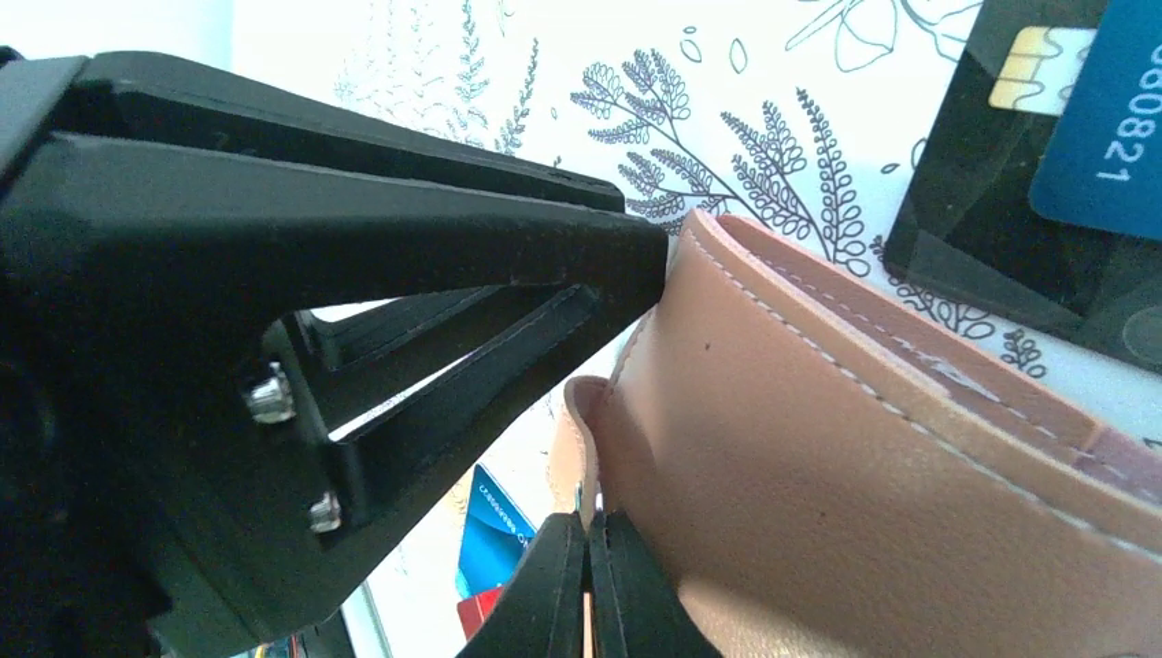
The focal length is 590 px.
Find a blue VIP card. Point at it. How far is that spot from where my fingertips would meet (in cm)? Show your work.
Where the fingertips would meet: pixel (595, 543), depth: about 9.5 cm
Blue VIP card: pixel (1095, 191), depth: about 6.1 cm
Forward = object depth - fingertip depth = 6.1 - 9.5 = -3.4 cm
Right of the fingertips: about 5.2 cm
Down from the fingertips: about -4.9 cm
Total distance = sqrt(forward^2 + right^2 + down^2) = sqrt((-3.4)^2 + 5.2^2 + (-4.9)^2) = 7.9 cm
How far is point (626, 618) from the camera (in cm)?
6.0
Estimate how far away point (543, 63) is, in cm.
13.2
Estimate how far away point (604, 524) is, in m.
0.087
